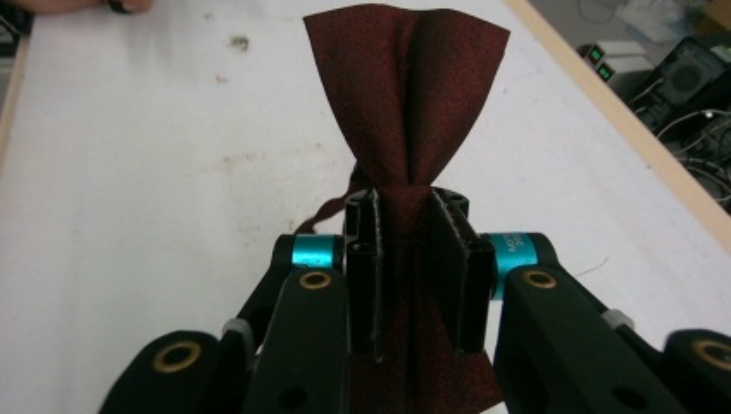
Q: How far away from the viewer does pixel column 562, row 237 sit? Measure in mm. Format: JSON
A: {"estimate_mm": 285}
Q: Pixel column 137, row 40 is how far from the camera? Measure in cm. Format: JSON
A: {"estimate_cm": 33.6}
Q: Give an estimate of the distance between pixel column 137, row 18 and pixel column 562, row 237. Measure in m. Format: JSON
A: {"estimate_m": 0.425}
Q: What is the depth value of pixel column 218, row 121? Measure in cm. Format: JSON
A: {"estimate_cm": 29.6}
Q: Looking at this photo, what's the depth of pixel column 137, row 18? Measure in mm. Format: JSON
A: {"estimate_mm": 353}
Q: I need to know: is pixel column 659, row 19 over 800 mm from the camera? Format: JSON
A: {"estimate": true}
